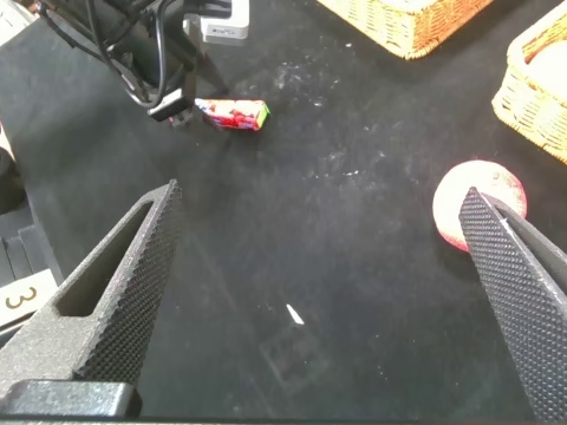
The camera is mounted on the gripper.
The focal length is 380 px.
Would you say the surface at (341, 165) is behind the surface at (54, 208), depth-wise, from the camera's view?
No.
Depth reading at the surface at (4, 248) (centimetres)? Just the number.
52.1
Estimate depth: the surface at (552, 313). In centimetres, please. Just the number.
8.8
Checking: how far is the surface at (200, 247) from my camera right now (centimetres)? Just the number.
40.3
Depth to the surface at (525, 154), please. In centimetres, please. Just the number.
34.7
Estimate, in the real 3D scene, the distance from the surface at (552, 313) to the surface at (341, 165). In centimetres, please. Just the number.
31.7
Give me the range from the camera to the surface at (378, 370). In centimetres, please. Just the number.
30.8
